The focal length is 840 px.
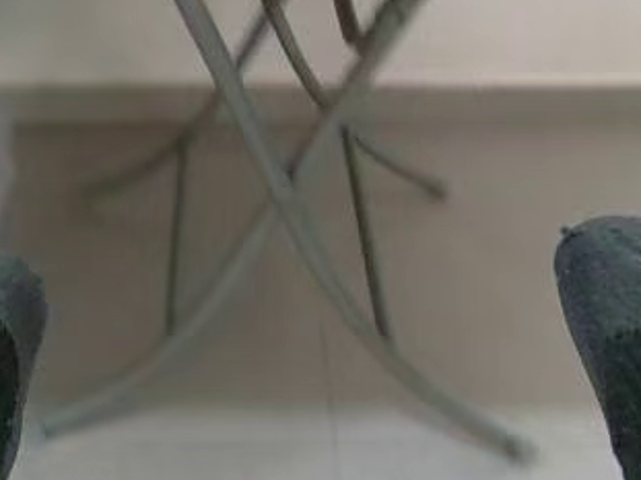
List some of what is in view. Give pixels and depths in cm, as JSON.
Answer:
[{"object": "crossed grey metal legs", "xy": [273, 174], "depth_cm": 80.0}]

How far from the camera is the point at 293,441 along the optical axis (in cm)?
103.4

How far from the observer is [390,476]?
101.7 cm

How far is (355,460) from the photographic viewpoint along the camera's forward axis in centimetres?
102.8

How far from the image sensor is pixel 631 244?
0.306 feet

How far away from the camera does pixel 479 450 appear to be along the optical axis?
3.488 feet

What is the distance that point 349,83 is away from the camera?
0.752m

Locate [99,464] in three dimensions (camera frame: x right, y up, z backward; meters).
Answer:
(-0.256, -0.259, -0.974)

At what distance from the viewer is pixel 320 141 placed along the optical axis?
0.789 metres

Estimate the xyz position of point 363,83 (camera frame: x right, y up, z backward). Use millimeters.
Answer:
(38, 141, -751)

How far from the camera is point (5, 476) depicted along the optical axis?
8.6 centimetres
